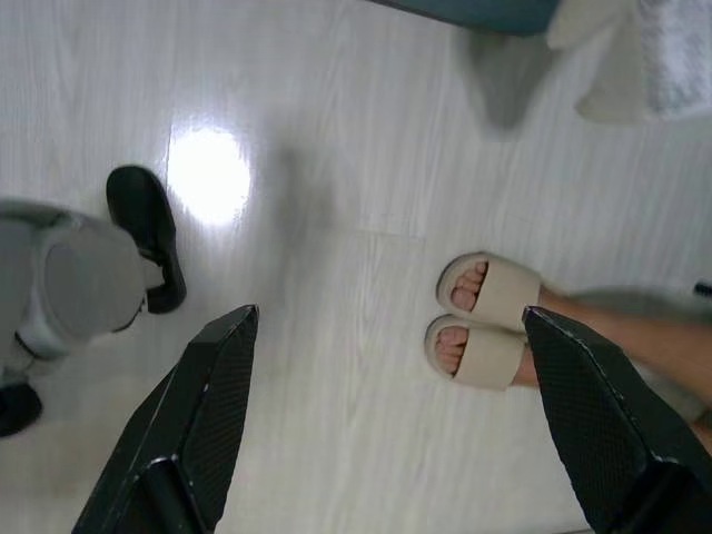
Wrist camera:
<question>With the spot at (384, 49) as zero, what's the depth of the spot at (397, 391)? In centimetres, please.</question>
<answer>11.0 cm</answer>
<question>What is the distance between the camera and the floor near (334, 167)? In centimetres, please.</question>
<answer>60.8 cm</answer>
<question>Depth reading at the spot at (555, 159)? In centimetres, please.</question>
<answer>64.8 cm</answer>
<question>Which is at a greater distance from the camera, the spot at (468, 407) or the spot at (285, 118)?</question>
<answer>the spot at (468, 407)</answer>
